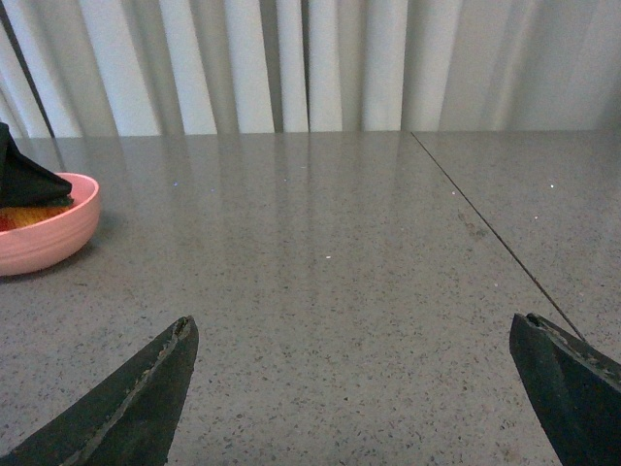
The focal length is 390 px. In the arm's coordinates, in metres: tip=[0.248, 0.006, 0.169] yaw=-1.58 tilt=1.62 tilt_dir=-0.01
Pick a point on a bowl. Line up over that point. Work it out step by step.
Bowl: pixel (44, 234)
Where the gripper would land: below the image
Error right in the image ≈ -0.214 m
Error up in the image ≈ 0.181 m
Image right, in the arm's axes = (cos(yaw), sin(yaw)) = (cos(-1.58), sin(-1.58)) = (-0.009, -1.000)
Image up, in the arm's axes = (-sin(yaw), cos(yaw)) = (1.000, -0.009)
Move = error right * image right + error up * image up = -0.214 * (-0.009, -1.000) + 0.181 * (1.000, -0.009) = (0.183, 0.212) m
Goal = tip + move = (0.248, 0.006) + (0.183, 0.212) = (0.431, 0.218) m
Length of the move = sqrt(0.183^2 + 0.212^2) = 0.280 m
Lined up before moving (within 0.02 m)? 0.280 >= 0.02, so no
